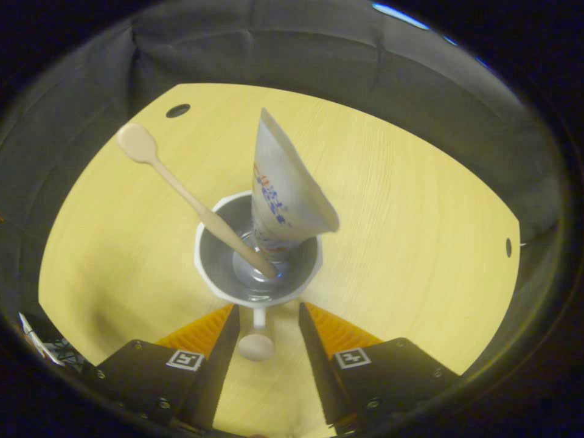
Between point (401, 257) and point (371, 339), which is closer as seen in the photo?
point (371, 339)

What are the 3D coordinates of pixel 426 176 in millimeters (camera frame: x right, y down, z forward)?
(251, -89, 292)

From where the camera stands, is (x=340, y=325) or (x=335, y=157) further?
(x=335, y=157)

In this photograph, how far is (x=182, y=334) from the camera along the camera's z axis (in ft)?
0.273

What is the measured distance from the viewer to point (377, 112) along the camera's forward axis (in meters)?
0.366

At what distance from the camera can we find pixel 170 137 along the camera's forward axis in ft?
0.880

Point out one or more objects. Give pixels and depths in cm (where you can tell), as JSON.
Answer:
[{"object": "pale toothbrush", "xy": [217, 225]}, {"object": "toothpaste tube", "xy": [285, 194]}, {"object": "wooden desk", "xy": [397, 201], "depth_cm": 26.4}, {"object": "white cup", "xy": [222, 264]}]

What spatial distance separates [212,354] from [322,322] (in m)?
0.074

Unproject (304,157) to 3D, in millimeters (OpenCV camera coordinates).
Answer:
(20, -102, 274)

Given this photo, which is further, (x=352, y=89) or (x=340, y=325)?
(x=352, y=89)

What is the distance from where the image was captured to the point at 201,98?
0.323 meters

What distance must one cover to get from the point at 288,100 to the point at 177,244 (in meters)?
0.364

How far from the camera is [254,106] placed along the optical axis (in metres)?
0.316

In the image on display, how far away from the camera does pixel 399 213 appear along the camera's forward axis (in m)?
0.257

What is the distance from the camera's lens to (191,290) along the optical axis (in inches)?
7.42

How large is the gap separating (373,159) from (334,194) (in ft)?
0.374

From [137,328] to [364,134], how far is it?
1.651ft

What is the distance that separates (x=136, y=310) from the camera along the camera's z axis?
0.165m
